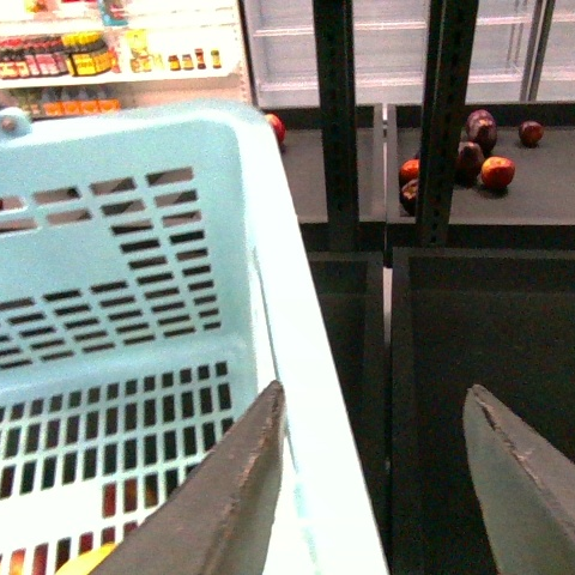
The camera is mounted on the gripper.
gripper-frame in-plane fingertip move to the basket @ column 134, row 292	15 cm to the left, then 9 cm down.
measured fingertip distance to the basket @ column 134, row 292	27 cm.
